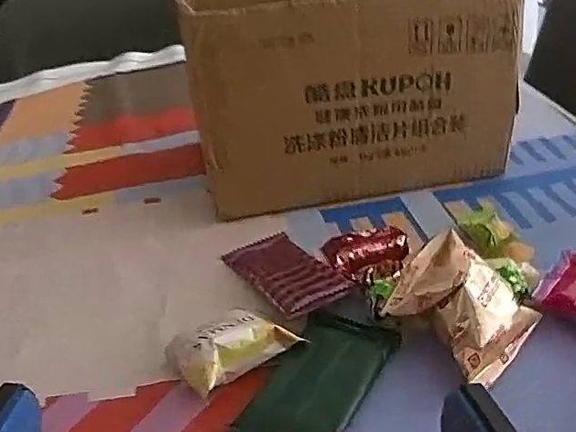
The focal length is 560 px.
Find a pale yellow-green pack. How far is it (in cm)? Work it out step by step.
Pixel: (229, 351)
Edges: (176, 374), (272, 320)
Size in the image = √((272 - 176)² + (374 - 320)²) = 110 px
Physical size ≈ 5.5 cm
Distance from the camera = focal length · physical size / size in the image = 560 · 5.5 / 110 = 28.0 cm
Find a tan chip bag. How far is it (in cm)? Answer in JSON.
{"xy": [472, 307], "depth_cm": 25.6}
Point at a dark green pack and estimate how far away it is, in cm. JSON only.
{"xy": [316, 394], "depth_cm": 25.8}
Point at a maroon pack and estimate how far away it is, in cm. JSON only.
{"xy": [284, 275], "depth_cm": 33.2}
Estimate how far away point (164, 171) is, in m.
0.477
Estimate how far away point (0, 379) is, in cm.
30.0
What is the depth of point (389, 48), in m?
0.336
